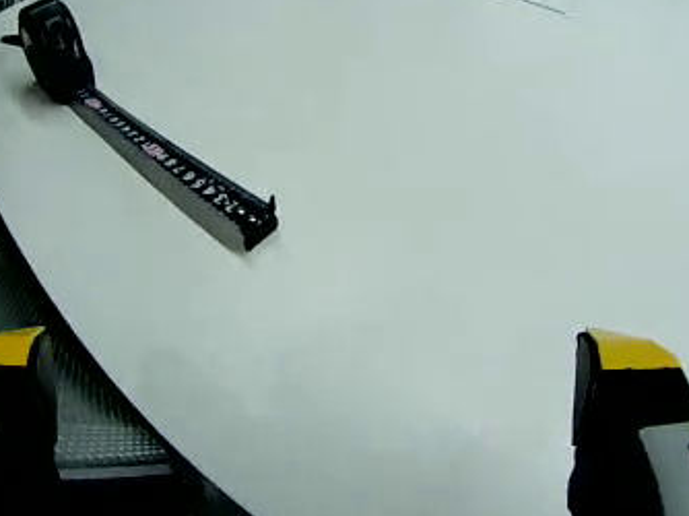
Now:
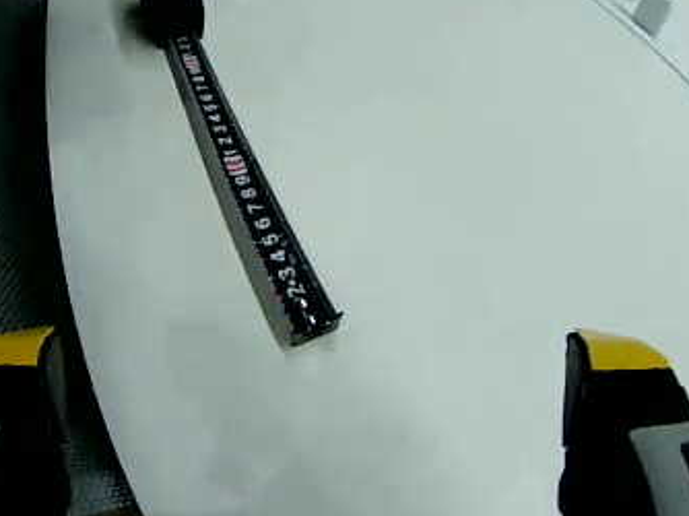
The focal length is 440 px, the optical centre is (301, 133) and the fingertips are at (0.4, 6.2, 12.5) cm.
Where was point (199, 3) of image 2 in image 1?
[86, 59]
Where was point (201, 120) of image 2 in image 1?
[117, 136]
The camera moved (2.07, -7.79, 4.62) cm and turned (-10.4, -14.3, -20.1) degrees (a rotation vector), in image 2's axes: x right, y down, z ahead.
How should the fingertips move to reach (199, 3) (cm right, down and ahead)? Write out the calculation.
Same point in image 1: (86, 59)
Lens distortion: too large to triangulate
Depth ≈ 31.4 cm
Right of the camera ≈ -7.7 cm
Down from the camera ≈ -9.8 cm
From the fingertips = (right, down, depth) - fingertips = (-7.7, -9.8, 31.4) - (0.4, 6.2, 12.5) = (-8.1, -16.0, 18.9) cm
Is that point where the fingertips would close? no
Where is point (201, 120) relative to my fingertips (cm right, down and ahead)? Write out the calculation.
Same point in image 1: (117, 136)
Lens distortion: small
Corrected for the turn = (117, 136) rotated by (10.4, 14.3, 20.1) degrees = (254, 16)
Disparity in y = 16 - 120 = -104 px
Pixels from centre = 16 - 133 = -117 px
Depth = (focal length * move down - pixels from centre * move ahead) / disparity = (440 * (-7.79) - (-117) * 4.62) / (-104) = (-3427.6 - (-540.54)) / (-104) = -2887.06 / (-104) = 27.8 cm
Right of the camera ≈ -6.5 cm
Down from the camera ≈ -0.8 cm
From the fingertips = (right, down, depth) - fingertips = (-6.5, -0.8, 27.8) - (0.4, 6.2, 12.5) = (-6.9, -7.0, 15.3) cm
Is that point where the fingertips would close? no
